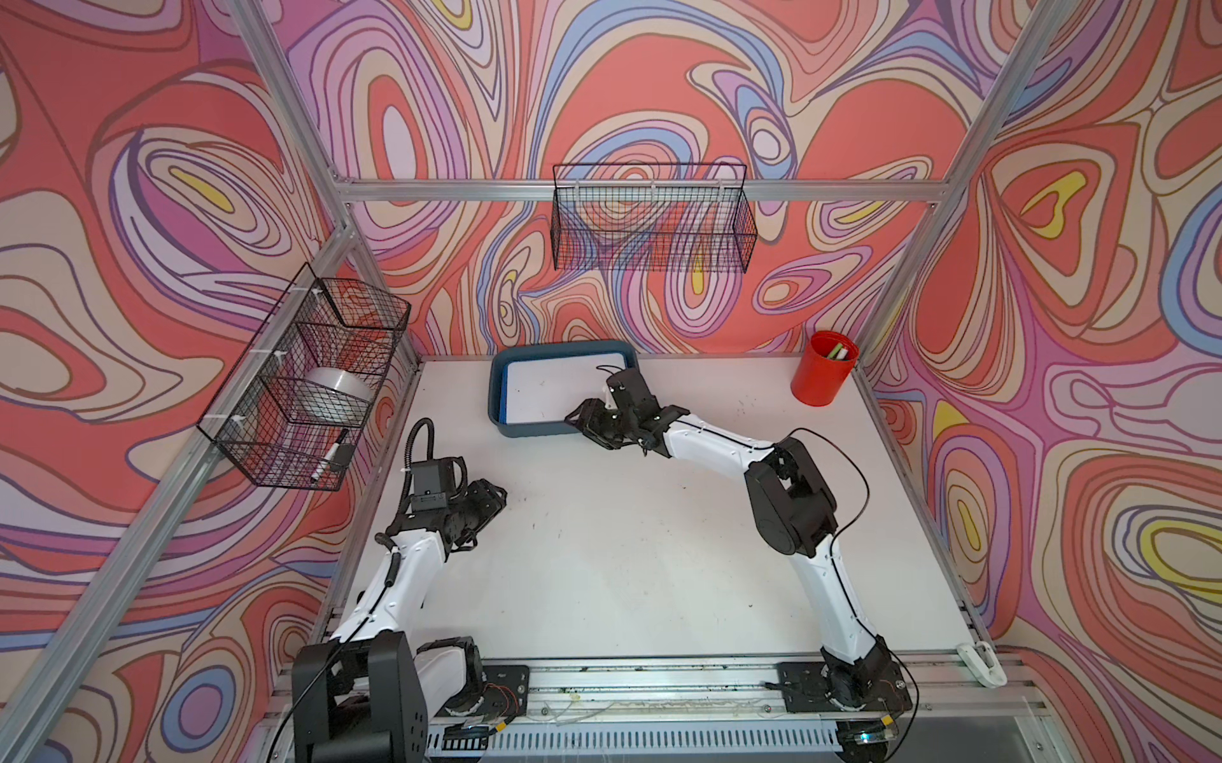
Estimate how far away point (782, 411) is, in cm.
112.1
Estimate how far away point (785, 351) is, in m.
1.267
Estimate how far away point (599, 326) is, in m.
1.197
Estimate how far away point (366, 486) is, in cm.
103.8
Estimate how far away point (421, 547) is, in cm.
56.4
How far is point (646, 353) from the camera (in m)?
1.269
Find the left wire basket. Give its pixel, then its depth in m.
(297, 398), 0.716 m
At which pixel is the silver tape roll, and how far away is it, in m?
(344, 392), 0.708 m
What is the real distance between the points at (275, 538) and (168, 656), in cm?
21.3
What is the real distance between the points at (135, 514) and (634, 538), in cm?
71.4
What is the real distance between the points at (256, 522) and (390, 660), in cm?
48.7
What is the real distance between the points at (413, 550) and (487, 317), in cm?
73.0
